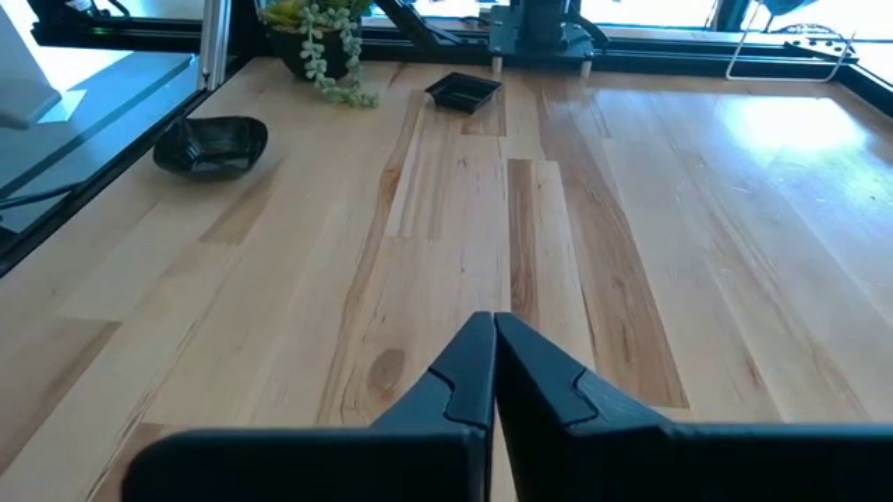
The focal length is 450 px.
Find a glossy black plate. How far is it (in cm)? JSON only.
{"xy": [209, 148], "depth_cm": 37.9}
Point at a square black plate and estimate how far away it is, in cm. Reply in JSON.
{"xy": [461, 92], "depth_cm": 47.3}
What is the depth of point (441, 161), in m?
0.390
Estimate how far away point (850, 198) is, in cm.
36.1
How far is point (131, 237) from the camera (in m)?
0.306
